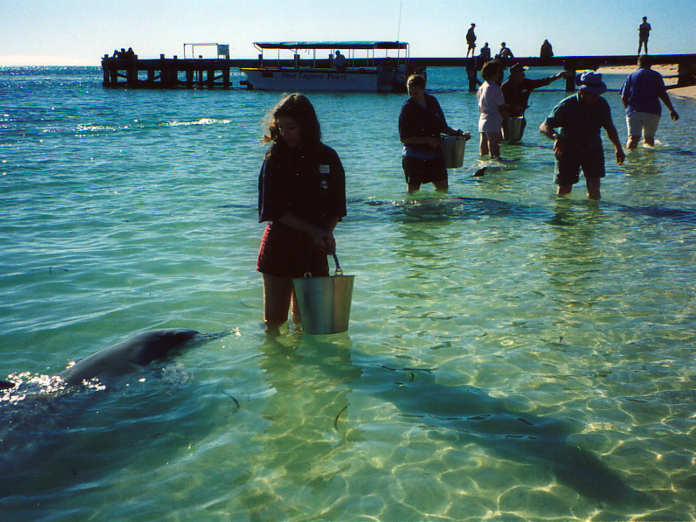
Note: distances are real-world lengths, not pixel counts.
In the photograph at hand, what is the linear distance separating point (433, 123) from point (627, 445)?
5233mm

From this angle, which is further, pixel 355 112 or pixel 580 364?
pixel 355 112

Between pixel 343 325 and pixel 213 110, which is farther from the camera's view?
pixel 213 110

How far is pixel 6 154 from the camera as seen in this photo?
15.3 m

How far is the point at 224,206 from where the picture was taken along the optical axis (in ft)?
31.6

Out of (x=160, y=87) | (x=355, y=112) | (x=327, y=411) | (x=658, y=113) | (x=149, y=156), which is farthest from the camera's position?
(x=160, y=87)

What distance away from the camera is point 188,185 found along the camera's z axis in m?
11.5

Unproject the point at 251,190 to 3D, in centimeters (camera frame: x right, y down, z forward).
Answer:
(-174, -127, 1117)

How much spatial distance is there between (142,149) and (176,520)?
15.6 m

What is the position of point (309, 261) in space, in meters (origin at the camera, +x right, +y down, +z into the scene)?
(-0.25, 0.00, 3.98)

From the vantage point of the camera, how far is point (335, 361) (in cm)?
430

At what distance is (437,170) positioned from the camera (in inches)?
323

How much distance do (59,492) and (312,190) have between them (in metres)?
2.10

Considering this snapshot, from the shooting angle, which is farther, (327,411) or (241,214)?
(241,214)

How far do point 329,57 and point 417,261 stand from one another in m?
45.2

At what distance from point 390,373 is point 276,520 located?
151 centimetres

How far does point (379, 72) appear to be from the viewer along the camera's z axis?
4728 centimetres

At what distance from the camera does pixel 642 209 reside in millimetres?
8671

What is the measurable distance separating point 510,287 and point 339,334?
1.82 m

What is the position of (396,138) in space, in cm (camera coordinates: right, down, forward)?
(151, -384, 1946)

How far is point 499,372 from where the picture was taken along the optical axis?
4.06 meters

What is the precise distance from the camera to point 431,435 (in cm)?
337

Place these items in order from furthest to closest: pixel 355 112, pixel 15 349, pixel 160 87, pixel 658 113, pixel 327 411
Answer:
1. pixel 160 87
2. pixel 355 112
3. pixel 658 113
4. pixel 15 349
5. pixel 327 411
